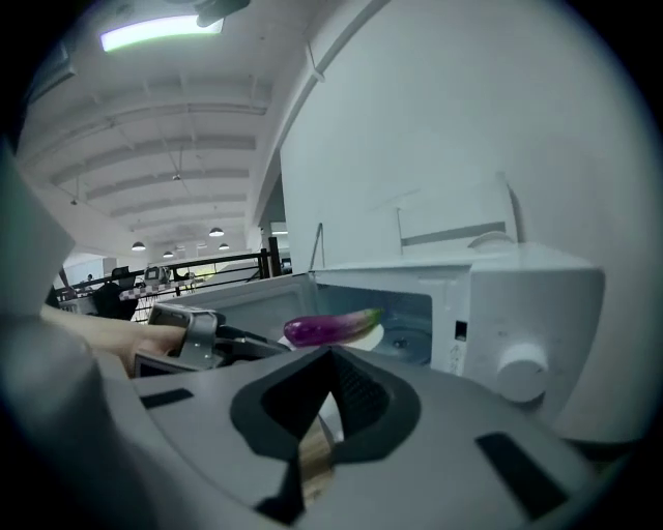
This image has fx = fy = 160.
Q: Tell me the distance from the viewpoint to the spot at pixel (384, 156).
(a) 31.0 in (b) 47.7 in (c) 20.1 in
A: c
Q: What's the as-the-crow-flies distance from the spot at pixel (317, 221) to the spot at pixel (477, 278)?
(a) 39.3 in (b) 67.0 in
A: a
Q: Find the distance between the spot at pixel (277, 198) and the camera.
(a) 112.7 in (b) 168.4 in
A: a
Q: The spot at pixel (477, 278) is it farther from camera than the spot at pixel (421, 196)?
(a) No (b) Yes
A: a
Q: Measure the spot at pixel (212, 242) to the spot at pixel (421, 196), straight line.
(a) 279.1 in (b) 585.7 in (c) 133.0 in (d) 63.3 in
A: a
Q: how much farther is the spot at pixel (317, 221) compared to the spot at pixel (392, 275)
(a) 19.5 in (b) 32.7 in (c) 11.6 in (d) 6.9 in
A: b
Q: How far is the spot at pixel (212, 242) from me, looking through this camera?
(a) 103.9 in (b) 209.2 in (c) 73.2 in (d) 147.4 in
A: b
